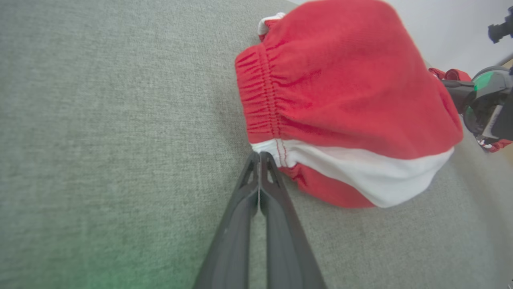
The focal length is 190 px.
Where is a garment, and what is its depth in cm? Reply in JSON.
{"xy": [355, 125], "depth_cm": 8.8}
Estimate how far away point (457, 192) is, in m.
0.205
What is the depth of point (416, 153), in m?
0.101
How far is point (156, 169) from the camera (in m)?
0.092
